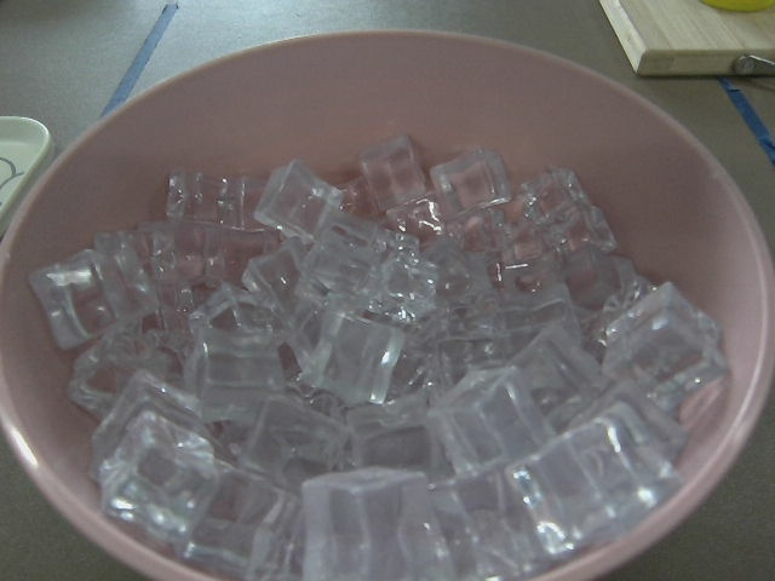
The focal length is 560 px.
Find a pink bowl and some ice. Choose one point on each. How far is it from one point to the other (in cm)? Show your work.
Pink bowl: pixel (316, 99), depth ≈ 22.1 cm
Ice: pixel (297, 200), depth ≈ 20.7 cm
Offset across the image ≈ 4.2 cm
Depth offset = 22.1 - 20.7 = 1.4 cm
Straight-line distance = √(offset across the image² + depth offset²) = √(4.2² + 1.4²) = 4.4 cm
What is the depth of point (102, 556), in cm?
19.4
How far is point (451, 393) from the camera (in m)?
0.136
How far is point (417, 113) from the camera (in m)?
0.228
